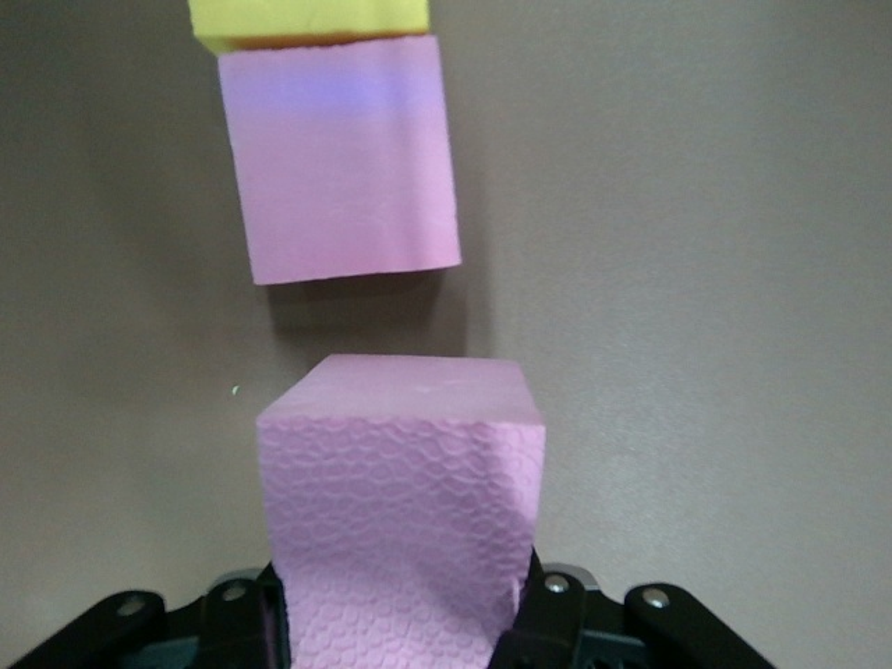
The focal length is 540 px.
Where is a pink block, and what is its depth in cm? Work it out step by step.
Location: (339, 135)
Edge pixels: (328, 48), (351, 274)
Span in pixels = √((351 - 328)² + (274 - 48)²) = 227 px
Real span ≈ 6.0 cm
Distance from the camera = focal length × real span / span in pixels = 540 × 6.0 / 227 = 14.3 cm
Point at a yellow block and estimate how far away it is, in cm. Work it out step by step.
Location: (225, 24)
Edge pixels: (194, 27), (428, 27)
Span in pixels = 428 - 194 = 234 px
Real span ≈ 6.2 cm
Distance from the camera = focal length × real span / span in pixels = 540 × 6.2 / 234 = 14.3 cm
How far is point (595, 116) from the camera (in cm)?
19.9
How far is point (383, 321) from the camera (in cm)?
21.4
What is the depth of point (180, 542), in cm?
23.6
